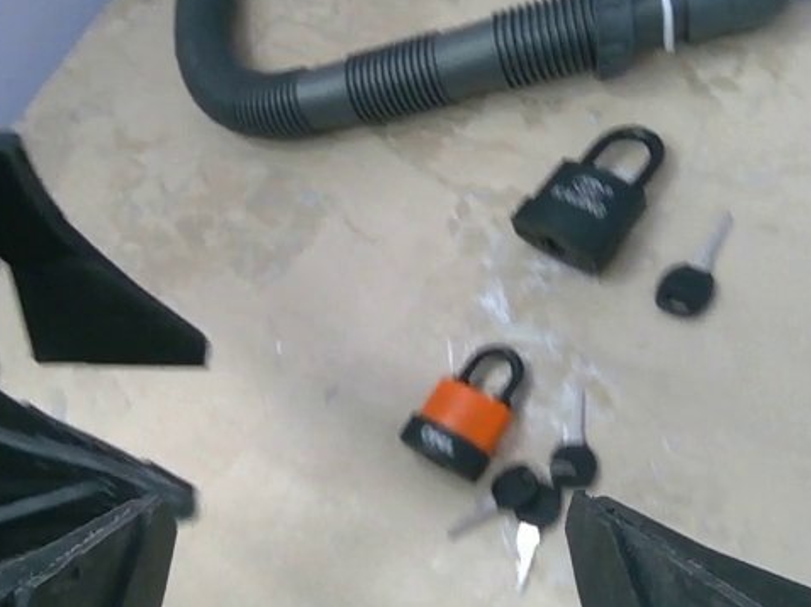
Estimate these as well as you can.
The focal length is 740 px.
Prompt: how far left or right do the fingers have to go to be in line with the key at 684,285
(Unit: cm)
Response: 15.9 cm right

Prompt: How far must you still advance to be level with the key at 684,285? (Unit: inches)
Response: approx. 8.4 in

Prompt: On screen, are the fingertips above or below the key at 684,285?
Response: below

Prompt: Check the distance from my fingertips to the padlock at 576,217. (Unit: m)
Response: approx. 0.284 m

